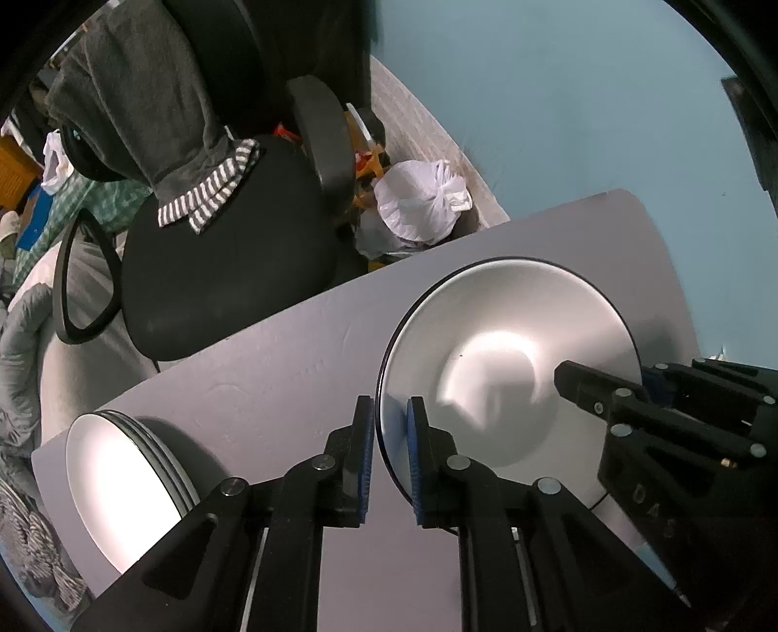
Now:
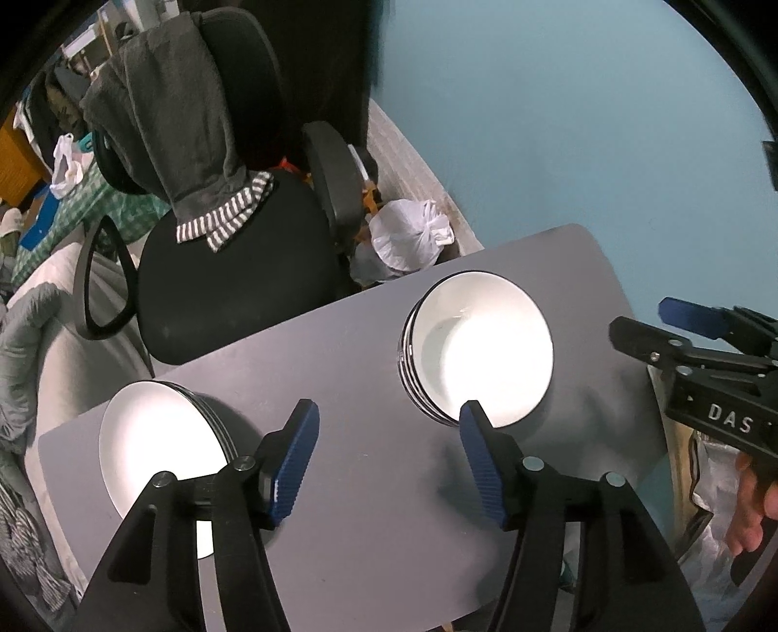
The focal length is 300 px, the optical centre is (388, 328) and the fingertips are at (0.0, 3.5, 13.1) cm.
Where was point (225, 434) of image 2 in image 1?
[174, 472]
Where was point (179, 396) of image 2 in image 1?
[120, 433]
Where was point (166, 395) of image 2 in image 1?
[110, 432]
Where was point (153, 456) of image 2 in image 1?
[119, 492]
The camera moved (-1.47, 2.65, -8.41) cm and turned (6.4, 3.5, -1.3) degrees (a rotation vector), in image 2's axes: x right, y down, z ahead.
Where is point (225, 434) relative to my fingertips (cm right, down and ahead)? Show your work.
Match in image 1: (174, 472)
Lens distortion: too large to triangulate
Depth ≈ 21.4 cm
Right of the camera ≈ -13.6 cm
Down from the camera ≈ 9.0 cm
From the fingertips = (right, down, depth) − fingertips = (-13.6, 9.0, 21.4) − (0.0, 3.5, 13.1) = (-13.6, 5.5, 8.3) cm
Between the fingers? no
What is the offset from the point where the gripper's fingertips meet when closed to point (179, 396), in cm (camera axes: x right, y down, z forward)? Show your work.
Match in image 1: (120, 433)
Lens distortion: too large to triangulate
Depth ≈ 20.3 cm
Right of the camera ≈ -17.6 cm
Down from the camera ≈ 5.8 cm
From the fingertips = (right, down, depth) − fingertips = (-17.6, 5.8, 20.3) − (0.0, 3.5, 13.1) = (-17.6, 2.3, 7.2) cm
Between the fingers? no
